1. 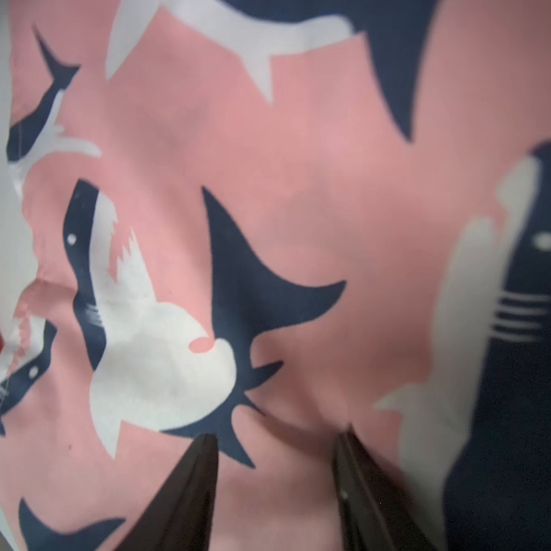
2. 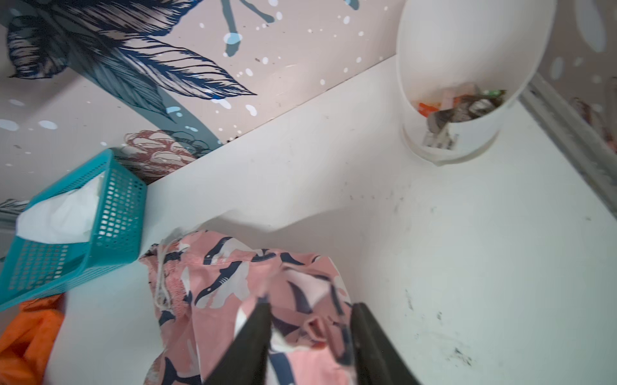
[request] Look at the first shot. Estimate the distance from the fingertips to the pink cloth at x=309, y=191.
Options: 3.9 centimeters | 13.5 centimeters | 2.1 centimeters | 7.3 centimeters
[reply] 7.3 centimeters
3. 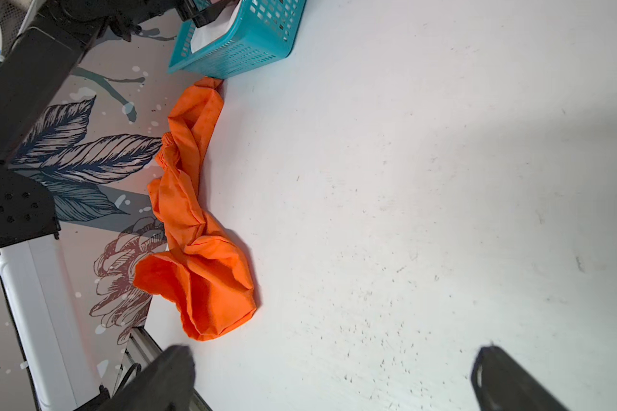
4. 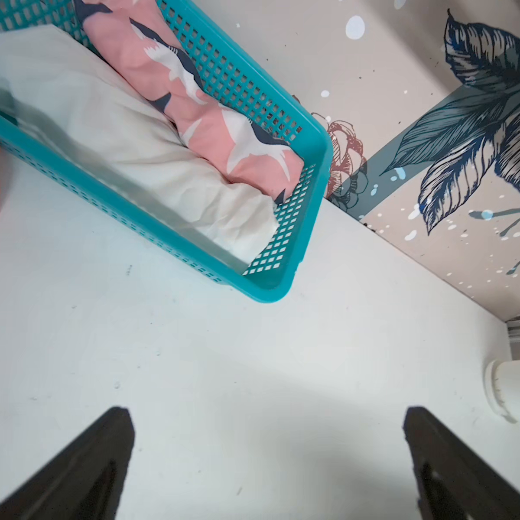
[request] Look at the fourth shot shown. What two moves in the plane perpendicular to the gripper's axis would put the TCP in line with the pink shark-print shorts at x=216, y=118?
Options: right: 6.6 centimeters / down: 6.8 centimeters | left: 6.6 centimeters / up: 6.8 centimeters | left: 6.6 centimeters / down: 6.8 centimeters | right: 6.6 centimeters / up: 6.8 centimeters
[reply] left: 6.6 centimeters / up: 6.8 centimeters
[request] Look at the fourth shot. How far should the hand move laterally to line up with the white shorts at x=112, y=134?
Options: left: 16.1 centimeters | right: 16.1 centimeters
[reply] left: 16.1 centimeters
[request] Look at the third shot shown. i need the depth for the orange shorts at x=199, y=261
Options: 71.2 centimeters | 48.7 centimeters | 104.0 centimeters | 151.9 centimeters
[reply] 48.7 centimeters
